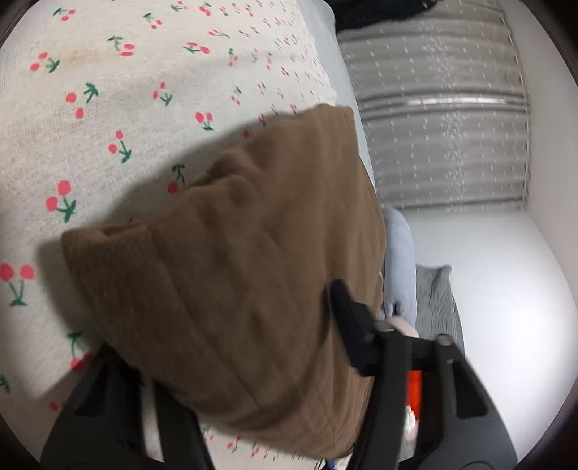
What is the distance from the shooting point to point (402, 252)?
107.8 cm
